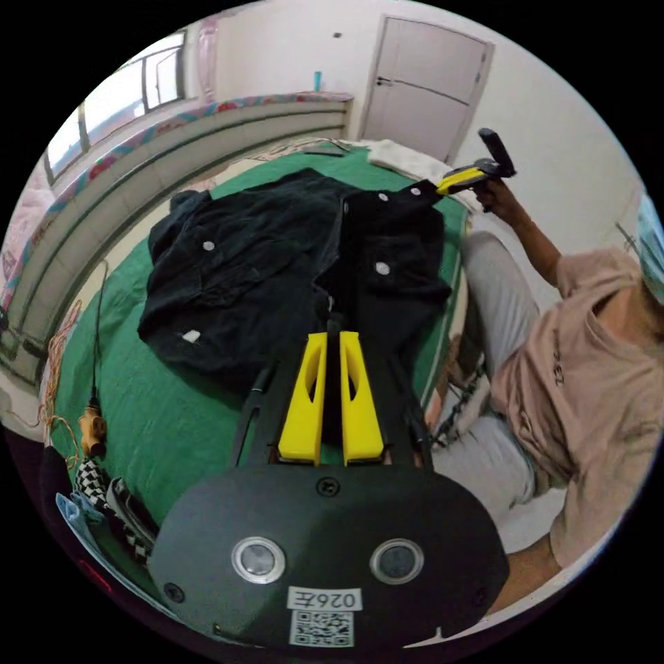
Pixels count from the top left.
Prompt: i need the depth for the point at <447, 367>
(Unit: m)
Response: The point at <447, 367> sits about 0.292 m away.

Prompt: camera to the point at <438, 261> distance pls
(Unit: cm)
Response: Close to 35.6 cm.

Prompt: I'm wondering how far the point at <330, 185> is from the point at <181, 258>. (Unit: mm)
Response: 409 mm

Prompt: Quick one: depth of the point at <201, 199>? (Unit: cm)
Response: Approximately 30.8 cm.

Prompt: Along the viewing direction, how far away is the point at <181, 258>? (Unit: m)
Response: Close to 0.270 m.

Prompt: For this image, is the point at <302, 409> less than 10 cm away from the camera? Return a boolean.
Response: True

